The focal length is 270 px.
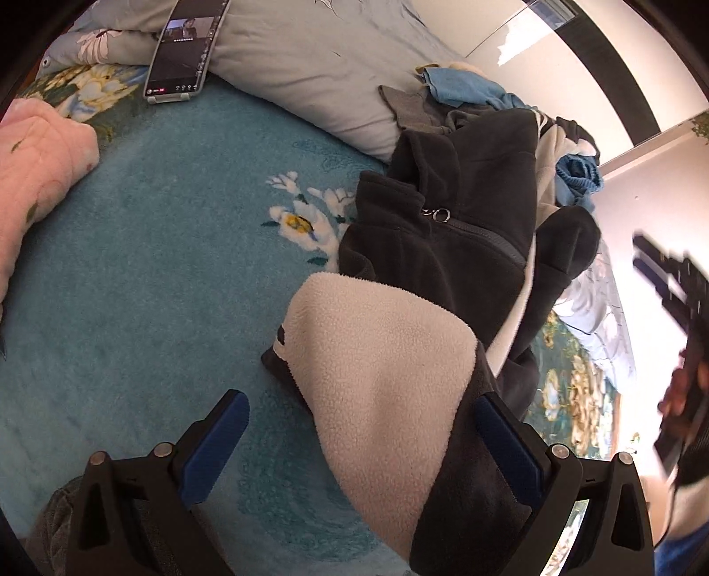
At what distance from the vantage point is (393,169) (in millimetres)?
278

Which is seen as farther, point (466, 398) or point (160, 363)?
point (160, 363)

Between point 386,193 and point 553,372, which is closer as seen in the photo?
point 386,193

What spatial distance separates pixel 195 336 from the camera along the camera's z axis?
0.563 feet

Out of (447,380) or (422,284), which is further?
(422,284)

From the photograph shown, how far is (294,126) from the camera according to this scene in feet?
0.841

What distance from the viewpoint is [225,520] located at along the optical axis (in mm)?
139

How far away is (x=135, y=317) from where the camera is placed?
0.152 meters

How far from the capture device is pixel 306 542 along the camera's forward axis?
0.158 m

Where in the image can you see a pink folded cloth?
(39, 160)

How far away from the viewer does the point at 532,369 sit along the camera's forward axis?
0.253 m

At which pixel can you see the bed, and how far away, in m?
[146,283], 0.161 m

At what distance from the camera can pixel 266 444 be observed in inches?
6.84

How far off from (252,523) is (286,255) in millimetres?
217

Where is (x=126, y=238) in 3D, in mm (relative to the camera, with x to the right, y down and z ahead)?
(-187, -59, 157)

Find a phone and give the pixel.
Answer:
(185, 49)

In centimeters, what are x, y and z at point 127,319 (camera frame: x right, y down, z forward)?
(-16.8, 0.6, 14.8)

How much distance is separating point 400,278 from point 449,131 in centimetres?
21.0

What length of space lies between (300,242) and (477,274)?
0.547 feet

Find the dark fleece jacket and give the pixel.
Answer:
(460, 231)

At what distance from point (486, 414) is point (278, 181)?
0.816ft
